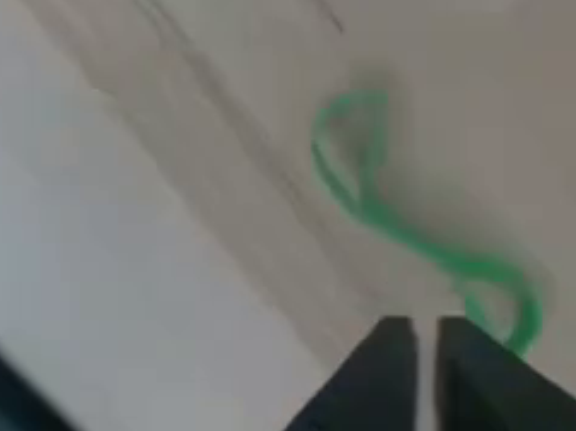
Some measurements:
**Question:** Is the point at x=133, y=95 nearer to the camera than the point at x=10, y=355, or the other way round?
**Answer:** The point at x=133, y=95.

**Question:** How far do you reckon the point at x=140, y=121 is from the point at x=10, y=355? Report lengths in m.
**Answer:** About 0.076 m.

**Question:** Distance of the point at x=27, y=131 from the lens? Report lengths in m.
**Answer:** About 0.177 m.

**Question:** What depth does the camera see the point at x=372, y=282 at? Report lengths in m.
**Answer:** About 0.184 m.

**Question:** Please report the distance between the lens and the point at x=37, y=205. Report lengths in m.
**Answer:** About 0.185 m.

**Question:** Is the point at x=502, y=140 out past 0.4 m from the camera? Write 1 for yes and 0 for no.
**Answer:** 0

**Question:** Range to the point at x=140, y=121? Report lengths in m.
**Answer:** About 0.173 m.

